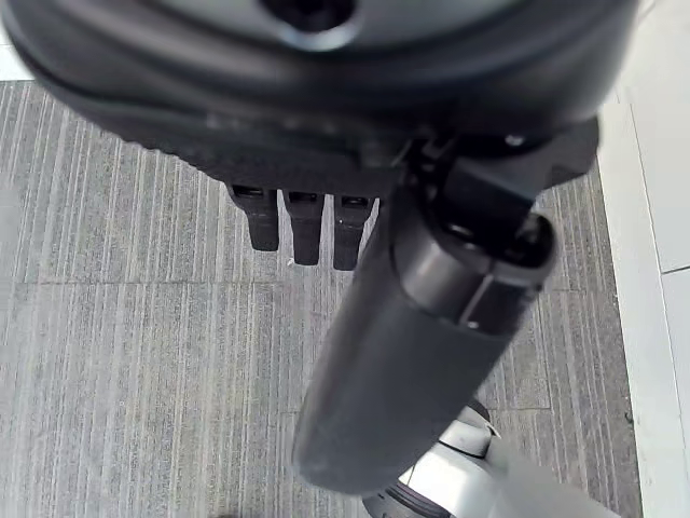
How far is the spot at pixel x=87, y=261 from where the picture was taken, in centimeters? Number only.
60.5
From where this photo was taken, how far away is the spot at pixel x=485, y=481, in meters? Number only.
0.199
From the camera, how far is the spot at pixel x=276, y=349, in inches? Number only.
22.7
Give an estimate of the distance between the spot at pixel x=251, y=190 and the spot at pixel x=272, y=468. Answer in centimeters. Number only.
59.7
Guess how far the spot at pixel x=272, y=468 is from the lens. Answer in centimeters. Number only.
56.5
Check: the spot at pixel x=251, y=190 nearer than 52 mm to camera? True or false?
False
